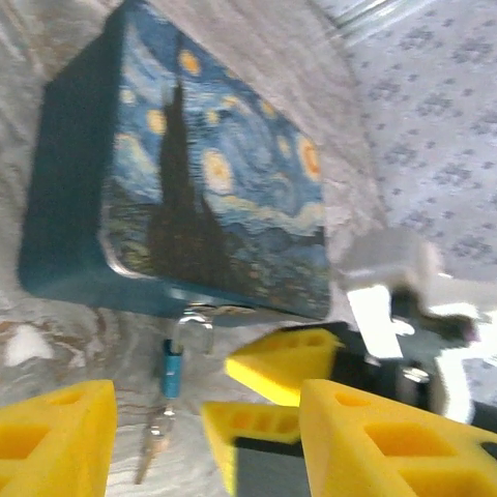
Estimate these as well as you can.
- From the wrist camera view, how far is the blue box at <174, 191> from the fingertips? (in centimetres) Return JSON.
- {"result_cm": 9.8}
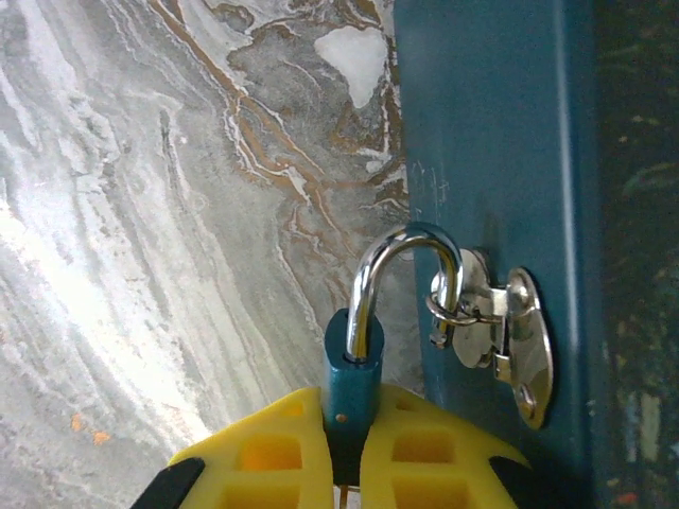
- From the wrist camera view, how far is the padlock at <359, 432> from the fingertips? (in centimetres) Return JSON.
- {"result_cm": 2.1}
